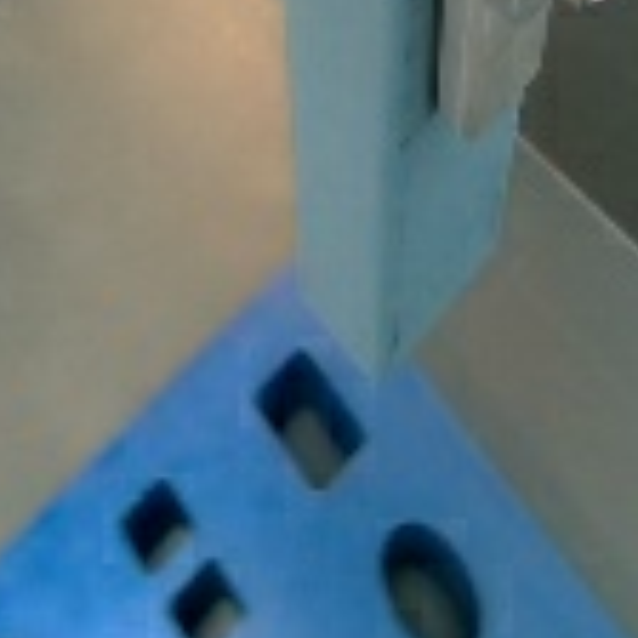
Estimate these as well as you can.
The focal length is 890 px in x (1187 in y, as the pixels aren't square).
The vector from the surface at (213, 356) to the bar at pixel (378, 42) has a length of 10 inches.
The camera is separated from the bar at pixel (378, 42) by 5 inches.
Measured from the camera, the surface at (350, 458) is 16 inches away.
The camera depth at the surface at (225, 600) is 15 inches.
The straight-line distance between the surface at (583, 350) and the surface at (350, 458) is 5 inches.
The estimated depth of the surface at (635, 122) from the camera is 17 inches.
